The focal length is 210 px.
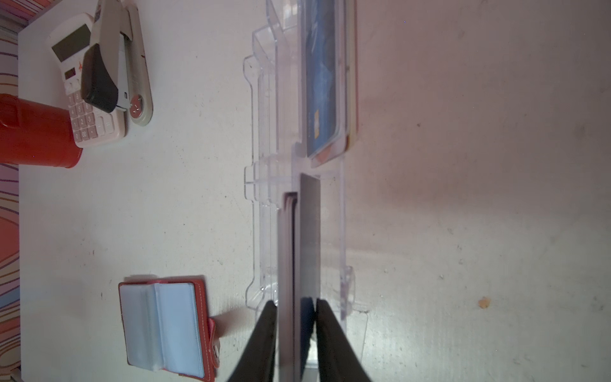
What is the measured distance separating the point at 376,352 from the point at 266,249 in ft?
0.401

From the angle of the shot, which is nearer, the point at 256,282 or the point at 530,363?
the point at 530,363

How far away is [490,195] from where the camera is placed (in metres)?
0.141

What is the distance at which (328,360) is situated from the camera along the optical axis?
67mm

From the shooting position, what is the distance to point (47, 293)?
402 mm

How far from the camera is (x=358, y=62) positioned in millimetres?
175

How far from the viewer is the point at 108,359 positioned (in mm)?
319

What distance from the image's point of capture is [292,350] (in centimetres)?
7.0

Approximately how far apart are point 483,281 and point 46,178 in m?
0.655

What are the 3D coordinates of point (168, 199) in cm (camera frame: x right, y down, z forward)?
(-16.0, 1.0, 26.9)

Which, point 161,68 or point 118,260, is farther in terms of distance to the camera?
point 118,260

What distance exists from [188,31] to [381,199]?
284 millimetres

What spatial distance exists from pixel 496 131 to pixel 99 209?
479 mm

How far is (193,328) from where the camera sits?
0.243 meters

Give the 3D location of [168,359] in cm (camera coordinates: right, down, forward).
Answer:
(-15.2, 19.0, 25.8)

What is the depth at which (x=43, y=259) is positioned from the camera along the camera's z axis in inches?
16.12

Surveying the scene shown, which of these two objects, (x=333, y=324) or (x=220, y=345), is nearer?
(x=333, y=324)
